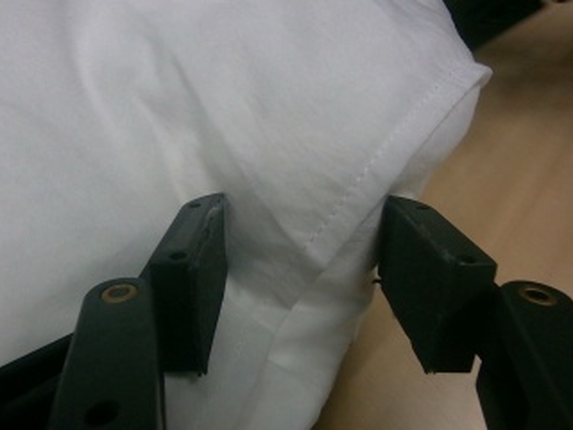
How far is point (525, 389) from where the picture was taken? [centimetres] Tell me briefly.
Point (525, 389) lies at roughly 5.7 centimeters from the camera.
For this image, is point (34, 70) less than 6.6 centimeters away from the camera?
No
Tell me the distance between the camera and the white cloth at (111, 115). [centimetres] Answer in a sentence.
The scene depth at the white cloth at (111, 115) is 14.1 centimeters.
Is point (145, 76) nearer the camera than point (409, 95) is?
No
